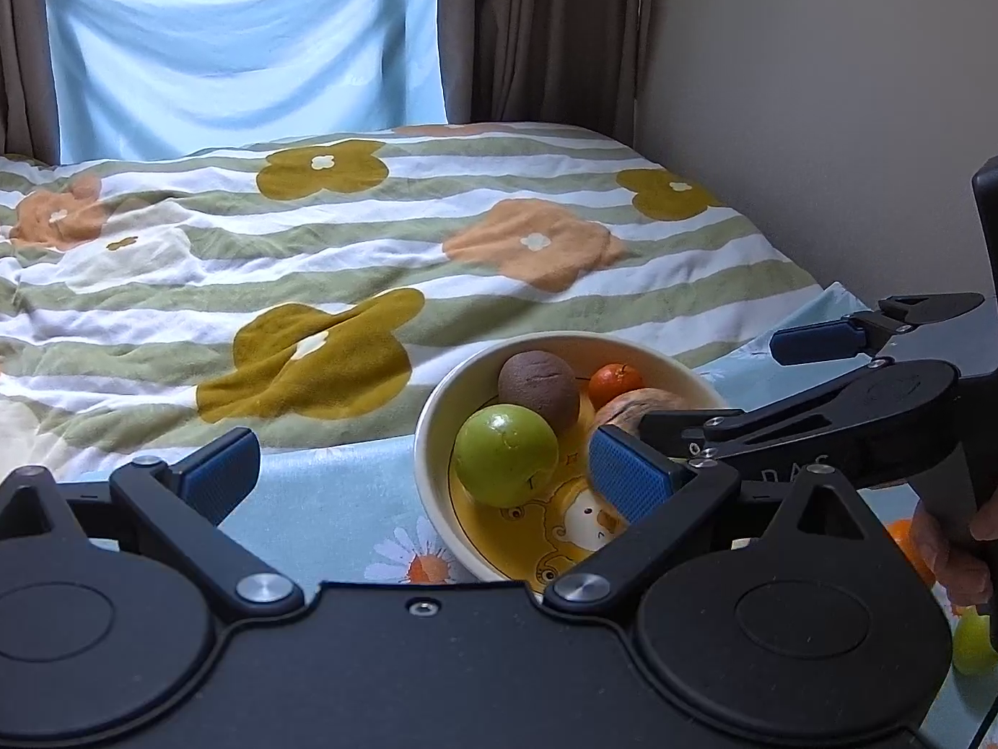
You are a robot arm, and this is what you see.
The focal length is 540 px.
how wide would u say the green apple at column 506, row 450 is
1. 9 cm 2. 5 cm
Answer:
2
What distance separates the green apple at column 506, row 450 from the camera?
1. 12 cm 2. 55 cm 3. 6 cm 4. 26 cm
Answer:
4
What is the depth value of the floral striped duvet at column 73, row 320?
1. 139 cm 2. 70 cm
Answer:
2
